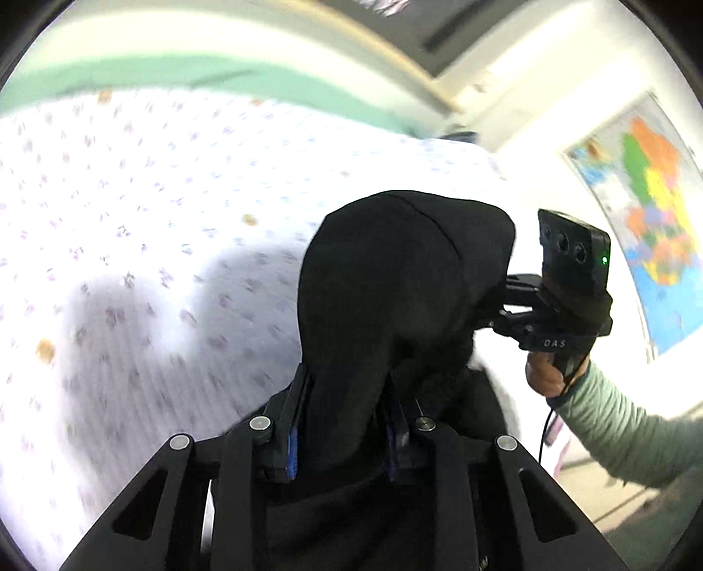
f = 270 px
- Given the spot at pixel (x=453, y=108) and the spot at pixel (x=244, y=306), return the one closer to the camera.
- The spot at pixel (x=244, y=306) is closest.
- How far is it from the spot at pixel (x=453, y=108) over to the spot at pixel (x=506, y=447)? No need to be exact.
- I'd say 39 inches.
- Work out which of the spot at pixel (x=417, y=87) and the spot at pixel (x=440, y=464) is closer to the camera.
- It looks like the spot at pixel (x=440, y=464) is nearer.
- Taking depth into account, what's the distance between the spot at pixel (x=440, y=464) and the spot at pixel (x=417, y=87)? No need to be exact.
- About 33 inches.
